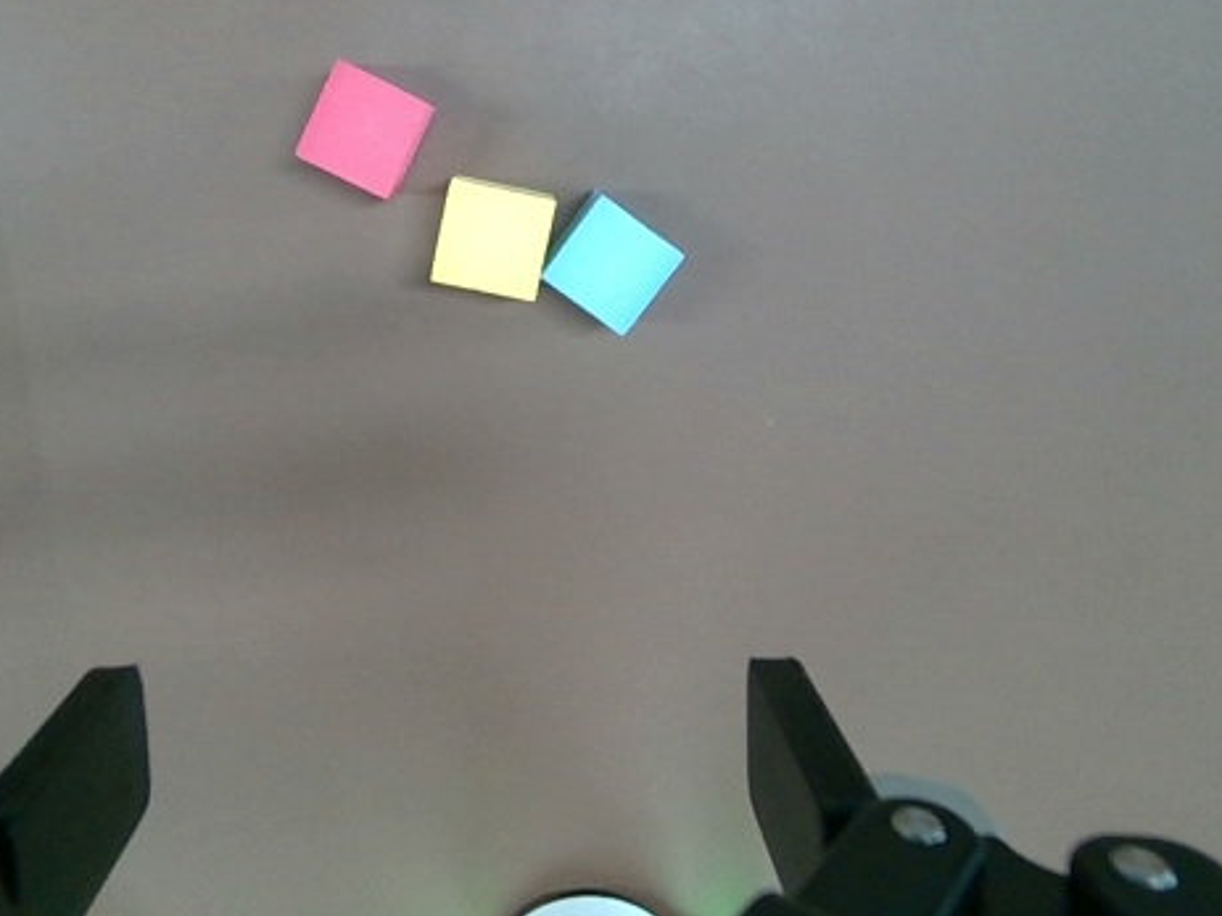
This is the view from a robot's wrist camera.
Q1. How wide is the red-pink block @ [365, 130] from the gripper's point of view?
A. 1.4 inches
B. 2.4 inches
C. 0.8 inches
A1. B.

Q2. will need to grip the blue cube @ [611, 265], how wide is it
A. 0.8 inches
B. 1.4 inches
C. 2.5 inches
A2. C.

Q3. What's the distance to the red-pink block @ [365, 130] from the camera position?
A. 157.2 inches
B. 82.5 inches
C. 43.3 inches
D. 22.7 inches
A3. D.

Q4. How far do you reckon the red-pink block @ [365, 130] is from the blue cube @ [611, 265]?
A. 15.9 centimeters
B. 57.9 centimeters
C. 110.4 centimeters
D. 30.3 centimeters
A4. A.

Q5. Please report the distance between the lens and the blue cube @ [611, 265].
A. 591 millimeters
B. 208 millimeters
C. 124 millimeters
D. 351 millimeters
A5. A.

